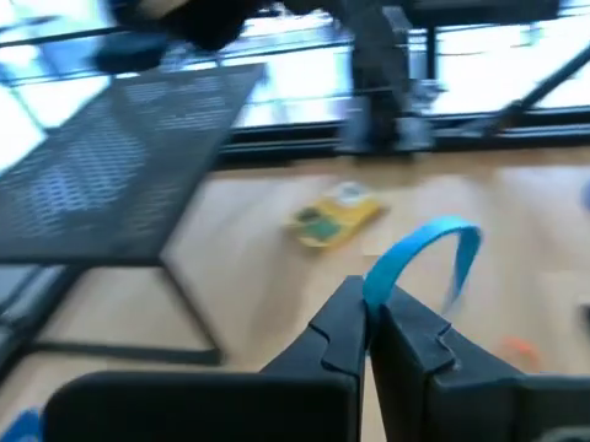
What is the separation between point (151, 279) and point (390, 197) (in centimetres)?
30.7

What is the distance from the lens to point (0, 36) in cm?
200.4

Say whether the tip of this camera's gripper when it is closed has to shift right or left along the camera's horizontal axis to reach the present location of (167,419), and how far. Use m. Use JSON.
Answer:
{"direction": "left", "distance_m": 0.030}

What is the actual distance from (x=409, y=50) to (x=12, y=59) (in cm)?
317.1

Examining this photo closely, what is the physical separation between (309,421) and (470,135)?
559mm

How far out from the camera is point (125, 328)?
43.6 centimetres

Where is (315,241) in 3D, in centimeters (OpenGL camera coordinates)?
(2.4, -2.3, -45.8)

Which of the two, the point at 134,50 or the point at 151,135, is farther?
the point at 134,50

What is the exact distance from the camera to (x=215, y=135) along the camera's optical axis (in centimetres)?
38.5

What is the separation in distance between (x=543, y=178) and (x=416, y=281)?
0.22 m

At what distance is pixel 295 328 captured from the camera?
389mm

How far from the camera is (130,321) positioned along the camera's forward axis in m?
0.44

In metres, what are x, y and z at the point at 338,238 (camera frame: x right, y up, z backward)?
(0.051, -0.021, -0.455)

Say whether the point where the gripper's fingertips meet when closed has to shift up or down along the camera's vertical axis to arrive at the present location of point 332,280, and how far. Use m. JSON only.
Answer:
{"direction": "down", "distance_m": 0.044}

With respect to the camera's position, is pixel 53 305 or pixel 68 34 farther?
pixel 68 34

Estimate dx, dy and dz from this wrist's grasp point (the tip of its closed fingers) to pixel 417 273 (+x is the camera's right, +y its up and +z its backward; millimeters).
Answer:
(108, -34, -296)

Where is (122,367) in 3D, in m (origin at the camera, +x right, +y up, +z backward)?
(-0.169, -0.145, -0.402)

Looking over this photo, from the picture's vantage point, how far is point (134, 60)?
7.457 ft

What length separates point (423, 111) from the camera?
59.6 cm

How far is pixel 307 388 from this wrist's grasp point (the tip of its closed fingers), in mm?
76

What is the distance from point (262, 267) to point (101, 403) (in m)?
0.42

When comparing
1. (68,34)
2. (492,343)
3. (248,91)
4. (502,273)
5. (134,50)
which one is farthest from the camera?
(134,50)

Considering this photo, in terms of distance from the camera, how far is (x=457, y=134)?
53.0cm

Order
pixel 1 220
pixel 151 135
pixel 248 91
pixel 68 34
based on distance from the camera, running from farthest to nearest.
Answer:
pixel 68 34 → pixel 248 91 → pixel 151 135 → pixel 1 220

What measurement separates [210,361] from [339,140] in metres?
0.36

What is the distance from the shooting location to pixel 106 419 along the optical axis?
3.7 centimetres

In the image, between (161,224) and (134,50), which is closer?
(161,224)
